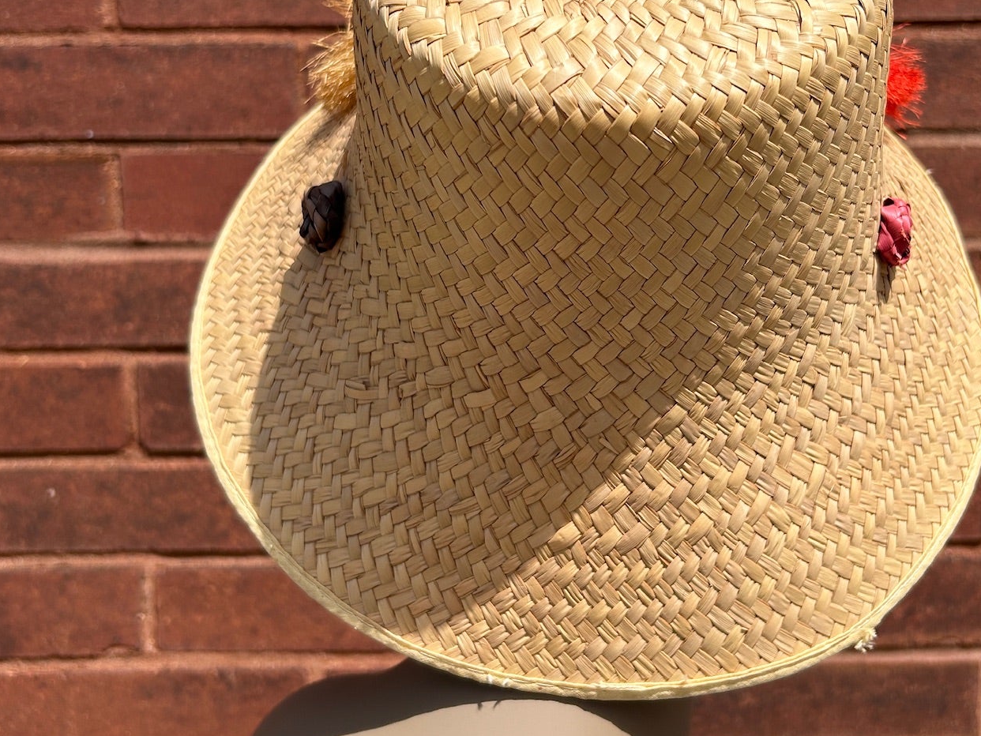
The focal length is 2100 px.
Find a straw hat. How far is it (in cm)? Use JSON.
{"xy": [599, 267], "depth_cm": 78.6}
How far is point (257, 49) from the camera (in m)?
1.151
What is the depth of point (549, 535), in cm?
80.7
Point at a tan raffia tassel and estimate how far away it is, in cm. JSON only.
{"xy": [336, 53], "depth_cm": 92.2}
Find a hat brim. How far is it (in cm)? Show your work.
Location: (792, 516)
Edge pixels: (203, 432), (960, 503)
Apparent size = sqrt((960 - 203)**2 + (503 - 432)**2) = 760 px
Real size ~ 30.3 cm
Depth = focal length * real size / apparent size = 2100 * 30.3 / 760 = 83.7 cm
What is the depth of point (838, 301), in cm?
83.5
